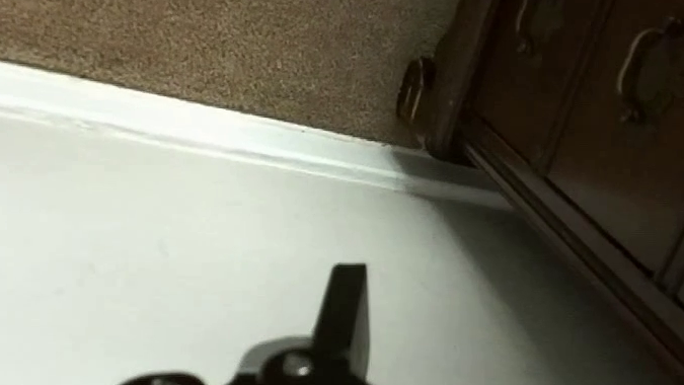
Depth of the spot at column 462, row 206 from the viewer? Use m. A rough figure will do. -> Roughly 0.79 m.
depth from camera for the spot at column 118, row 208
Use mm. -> Estimated at 587 mm.
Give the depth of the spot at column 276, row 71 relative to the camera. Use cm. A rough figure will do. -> The camera is 79 cm from the spot at column 276, row 71.
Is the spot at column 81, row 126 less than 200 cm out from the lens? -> yes
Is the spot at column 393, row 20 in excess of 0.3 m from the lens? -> yes
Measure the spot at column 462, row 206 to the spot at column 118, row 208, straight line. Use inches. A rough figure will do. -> Best guess: 14 in.
